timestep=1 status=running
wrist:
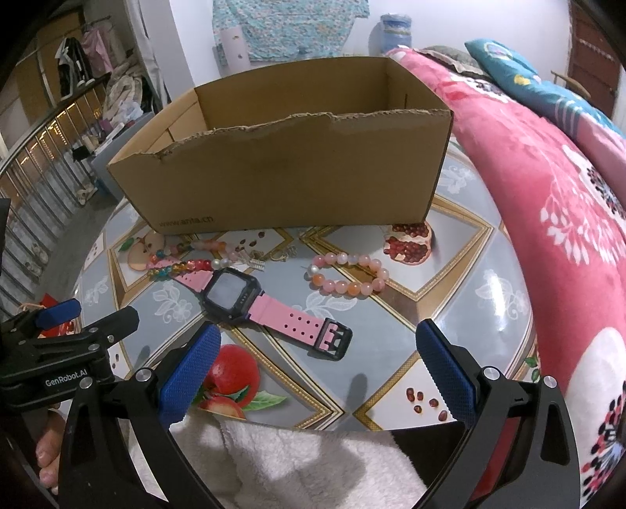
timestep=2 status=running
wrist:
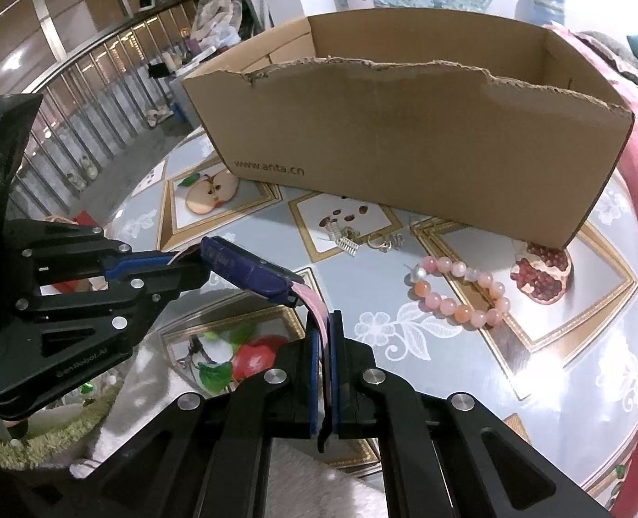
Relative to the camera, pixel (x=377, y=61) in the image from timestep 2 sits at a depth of twenty-eight centimetres.
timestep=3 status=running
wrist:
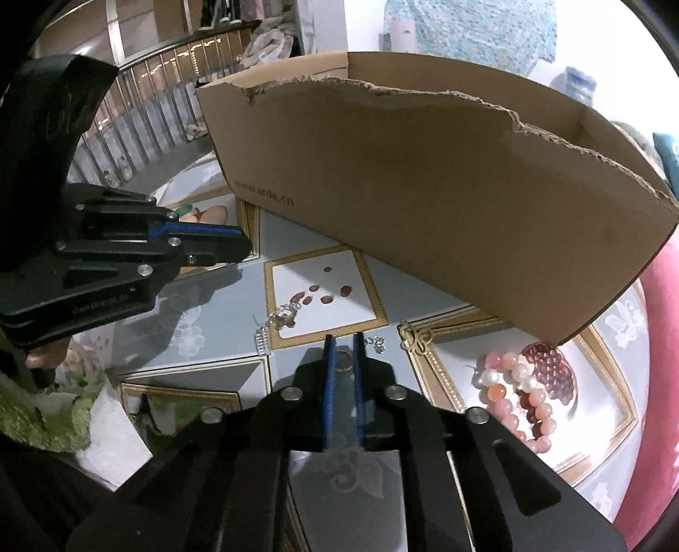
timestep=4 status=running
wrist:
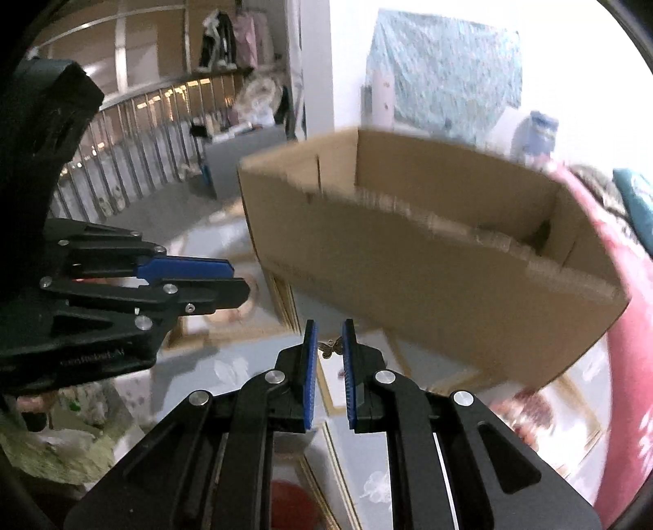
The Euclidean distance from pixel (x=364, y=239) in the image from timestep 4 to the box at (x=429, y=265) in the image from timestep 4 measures four centimetres.
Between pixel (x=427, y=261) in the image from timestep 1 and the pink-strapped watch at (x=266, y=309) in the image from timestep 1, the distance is fourteen centimetres.
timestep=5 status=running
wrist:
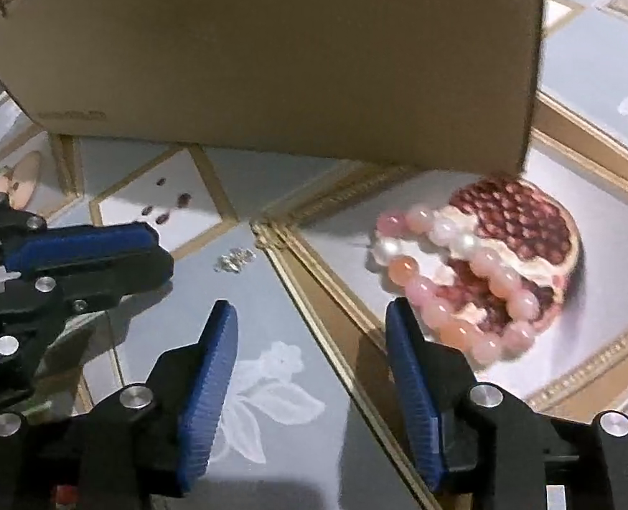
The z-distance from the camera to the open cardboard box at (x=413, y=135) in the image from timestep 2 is thirteen centimetres.
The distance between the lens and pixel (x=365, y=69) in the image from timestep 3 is twenty-four centimetres.
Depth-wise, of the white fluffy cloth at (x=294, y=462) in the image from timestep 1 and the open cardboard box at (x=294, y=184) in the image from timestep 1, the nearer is the white fluffy cloth.
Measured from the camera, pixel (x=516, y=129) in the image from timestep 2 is ten centimetres away.
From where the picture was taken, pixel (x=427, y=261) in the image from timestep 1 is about nineteen centimetres away.
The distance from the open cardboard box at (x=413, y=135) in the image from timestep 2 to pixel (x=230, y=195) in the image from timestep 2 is eighteen centimetres.
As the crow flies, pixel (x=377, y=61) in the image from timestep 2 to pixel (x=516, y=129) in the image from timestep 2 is twenty-six centimetres.
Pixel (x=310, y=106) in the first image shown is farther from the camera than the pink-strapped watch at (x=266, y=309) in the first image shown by fourteen centimetres.
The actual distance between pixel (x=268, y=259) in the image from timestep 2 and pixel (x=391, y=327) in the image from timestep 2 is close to ten centimetres.
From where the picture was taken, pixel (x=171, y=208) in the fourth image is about one hundred forty-nine centimetres away.
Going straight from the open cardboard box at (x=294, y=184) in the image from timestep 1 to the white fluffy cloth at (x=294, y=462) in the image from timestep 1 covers twenty centimetres.
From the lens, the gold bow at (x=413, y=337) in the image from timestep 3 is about thirteen centimetres away.
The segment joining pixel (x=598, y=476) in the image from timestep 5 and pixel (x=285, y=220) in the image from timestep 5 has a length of fourteen centimetres.
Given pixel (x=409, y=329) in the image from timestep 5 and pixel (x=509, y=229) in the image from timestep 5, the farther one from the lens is pixel (x=509, y=229) in the image from timestep 5.
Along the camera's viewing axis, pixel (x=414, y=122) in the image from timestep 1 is thirteen centimetres out.
